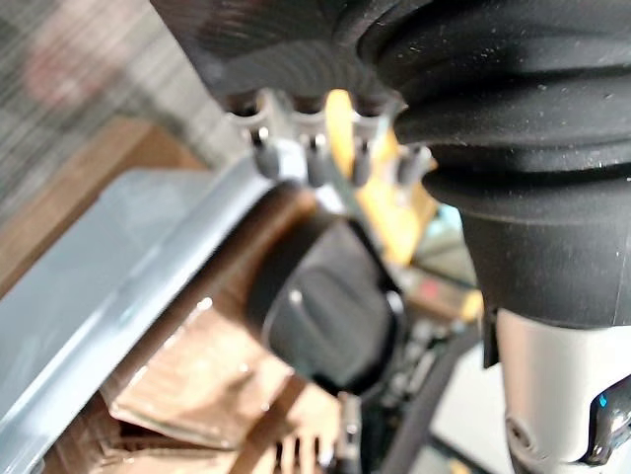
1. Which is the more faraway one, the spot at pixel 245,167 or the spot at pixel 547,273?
the spot at pixel 245,167
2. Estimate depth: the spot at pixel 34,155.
roughly 475 millimetres
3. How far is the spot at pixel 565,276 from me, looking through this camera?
roughly 64 millimetres
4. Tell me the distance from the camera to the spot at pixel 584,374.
roughly 73 millimetres
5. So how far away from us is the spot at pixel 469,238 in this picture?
roughly 76 millimetres
